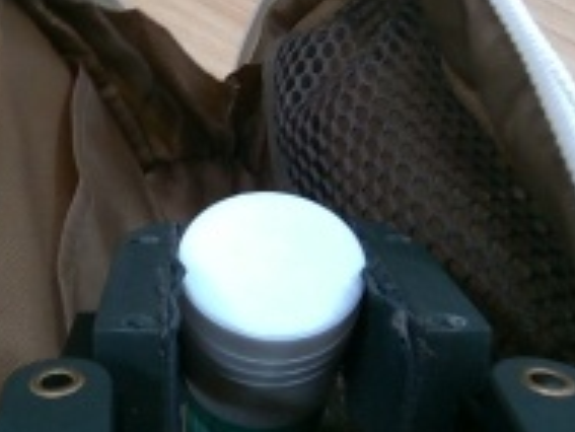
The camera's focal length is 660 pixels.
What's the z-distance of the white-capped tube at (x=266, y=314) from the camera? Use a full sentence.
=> The z-distance from the camera to the white-capped tube at (x=266, y=314) is 0.081m.
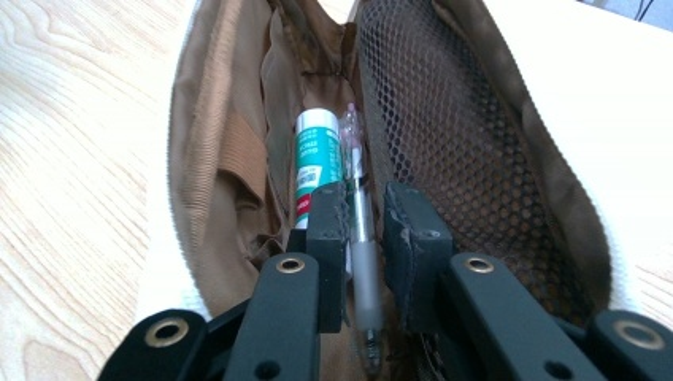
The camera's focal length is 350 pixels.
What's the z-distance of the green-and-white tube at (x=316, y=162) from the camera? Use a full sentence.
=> The z-distance from the camera to the green-and-white tube at (x=316, y=162) is 0.174m.
